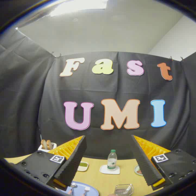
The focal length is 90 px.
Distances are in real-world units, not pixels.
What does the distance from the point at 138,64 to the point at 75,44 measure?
1.849 m

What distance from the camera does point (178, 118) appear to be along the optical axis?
0.576 m

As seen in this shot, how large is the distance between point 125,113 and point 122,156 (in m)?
0.474

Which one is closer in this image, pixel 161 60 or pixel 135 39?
pixel 161 60

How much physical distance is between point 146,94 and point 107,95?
386mm

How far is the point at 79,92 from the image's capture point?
0.888m

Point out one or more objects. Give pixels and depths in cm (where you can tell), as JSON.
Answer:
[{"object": "blue plate", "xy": [92, 192]}, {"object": "small plastic bottle", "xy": [112, 160], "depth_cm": 41.8}, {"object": "squarish see-through holder", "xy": [123, 189]}, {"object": "spoon", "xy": [72, 186]}, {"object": "tan table", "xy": [103, 181]}, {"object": "white coaster", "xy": [109, 171]}]

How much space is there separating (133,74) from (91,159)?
104.4cm

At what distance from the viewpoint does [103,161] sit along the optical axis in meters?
0.576

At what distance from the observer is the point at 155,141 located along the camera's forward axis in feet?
1.936

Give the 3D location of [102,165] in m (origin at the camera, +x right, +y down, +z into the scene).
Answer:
(0.008, 0.600, 0.495)

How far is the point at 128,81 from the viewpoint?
2.772ft

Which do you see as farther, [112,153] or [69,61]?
[69,61]

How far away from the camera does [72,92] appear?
900mm

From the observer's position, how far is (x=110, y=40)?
5.686 feet

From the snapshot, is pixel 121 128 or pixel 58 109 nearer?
pixel 121 128

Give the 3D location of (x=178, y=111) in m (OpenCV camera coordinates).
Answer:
(0.777, 0.147, 0.593)

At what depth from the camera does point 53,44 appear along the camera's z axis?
1.759 metres
